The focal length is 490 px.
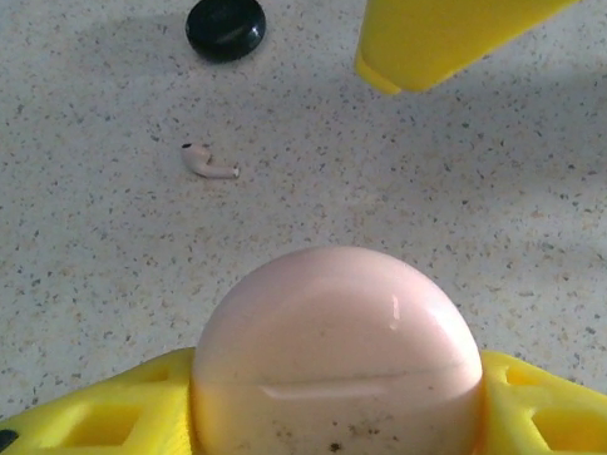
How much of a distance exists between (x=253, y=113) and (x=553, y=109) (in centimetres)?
16.6

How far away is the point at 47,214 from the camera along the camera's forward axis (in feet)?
0.900

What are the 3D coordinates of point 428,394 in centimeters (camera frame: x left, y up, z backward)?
(-1.8, -2.4, -7.2)

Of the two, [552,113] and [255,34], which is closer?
[552,113]

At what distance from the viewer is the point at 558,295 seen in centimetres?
21.6

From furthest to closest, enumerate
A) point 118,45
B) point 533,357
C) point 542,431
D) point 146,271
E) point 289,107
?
point 118,45
point 289,107
point 146,271
point 533,357
point 542,431

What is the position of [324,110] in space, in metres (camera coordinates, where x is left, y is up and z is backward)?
(-0.012, 0.066, -0.275)

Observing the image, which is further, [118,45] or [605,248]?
[118,45]

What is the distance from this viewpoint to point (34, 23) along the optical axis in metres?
0.340

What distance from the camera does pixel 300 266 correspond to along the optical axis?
0.247ft

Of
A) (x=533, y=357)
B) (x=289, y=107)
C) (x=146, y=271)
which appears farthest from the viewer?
(x=289, y=107)

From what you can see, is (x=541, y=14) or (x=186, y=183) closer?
(x=541, y=14)

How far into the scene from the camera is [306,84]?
284 millimetres

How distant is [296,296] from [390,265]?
1.6cm

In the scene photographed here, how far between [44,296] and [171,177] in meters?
0.087

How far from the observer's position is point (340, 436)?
0.073 m

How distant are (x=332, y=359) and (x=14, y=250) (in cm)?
25.2

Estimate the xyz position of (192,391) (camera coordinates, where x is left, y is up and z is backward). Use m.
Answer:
(0.017, -0.026, -0.079)

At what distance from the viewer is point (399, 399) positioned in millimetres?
72

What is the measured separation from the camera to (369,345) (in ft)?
0.236

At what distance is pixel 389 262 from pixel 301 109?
8.43 inches

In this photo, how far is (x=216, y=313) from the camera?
79 millimetres
